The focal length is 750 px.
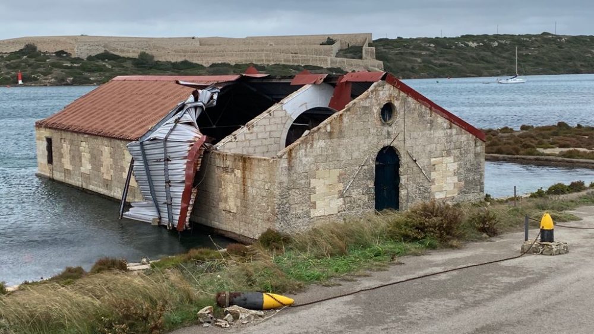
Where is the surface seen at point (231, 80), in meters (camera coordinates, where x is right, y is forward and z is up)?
(-1.95, 22.55, 2.59)

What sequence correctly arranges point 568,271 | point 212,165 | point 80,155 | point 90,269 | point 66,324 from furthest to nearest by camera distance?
point 80,155
point 212,165
point 90,269
point 568,271
point 66,324

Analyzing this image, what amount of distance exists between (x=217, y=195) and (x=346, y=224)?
5568 millimetres

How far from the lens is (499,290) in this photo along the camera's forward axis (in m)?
10.2

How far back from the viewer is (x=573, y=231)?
14359mm

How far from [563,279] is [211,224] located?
33.6 feet

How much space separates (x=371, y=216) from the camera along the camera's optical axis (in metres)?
15.9

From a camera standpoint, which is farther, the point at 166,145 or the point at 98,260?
the point at 166,145

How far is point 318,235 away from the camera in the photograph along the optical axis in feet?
43.3

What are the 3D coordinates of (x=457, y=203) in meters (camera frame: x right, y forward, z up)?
(4.30, 20.08, -0.97)

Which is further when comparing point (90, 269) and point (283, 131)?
point (283, 131)

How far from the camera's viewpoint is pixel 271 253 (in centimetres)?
1319

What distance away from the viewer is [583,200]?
19.0 meters

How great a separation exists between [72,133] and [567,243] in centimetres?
1843

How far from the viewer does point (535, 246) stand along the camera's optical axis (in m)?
12.4

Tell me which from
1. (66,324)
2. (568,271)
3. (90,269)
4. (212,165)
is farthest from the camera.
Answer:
(212,165)

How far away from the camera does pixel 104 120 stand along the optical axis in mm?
25203

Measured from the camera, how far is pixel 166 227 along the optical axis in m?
19.8

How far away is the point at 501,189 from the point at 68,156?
16.0 m

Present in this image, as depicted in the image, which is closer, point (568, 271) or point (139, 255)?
point (568, 271)

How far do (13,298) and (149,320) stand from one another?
2.21m

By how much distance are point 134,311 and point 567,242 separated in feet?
26.5

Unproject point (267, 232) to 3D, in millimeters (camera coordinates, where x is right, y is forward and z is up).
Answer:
(-629, 16078, -1399)
